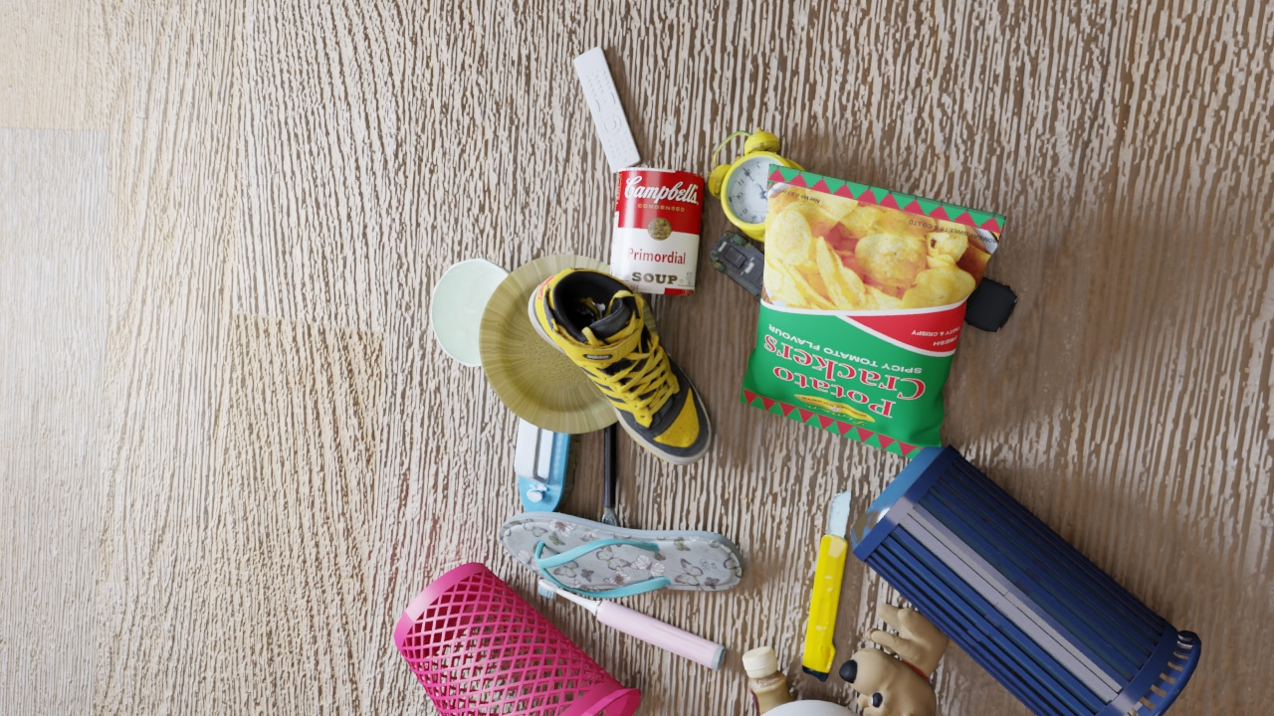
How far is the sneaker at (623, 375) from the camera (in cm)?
87.3
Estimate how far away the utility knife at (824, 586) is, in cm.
88.5
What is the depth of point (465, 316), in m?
0.97
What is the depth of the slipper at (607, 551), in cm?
94.8
